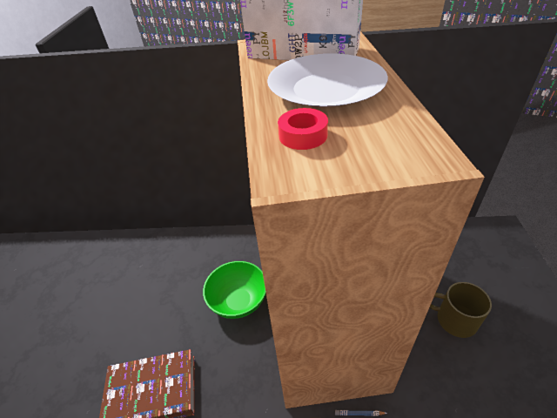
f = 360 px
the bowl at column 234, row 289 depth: 88.9 centimetres
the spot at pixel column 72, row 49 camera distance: 159.6 centimetres
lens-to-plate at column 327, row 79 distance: 48.0 centimetres
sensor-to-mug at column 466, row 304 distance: 80.6 centimetres
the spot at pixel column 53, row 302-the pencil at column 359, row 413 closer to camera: The pencil at column 359, row 413
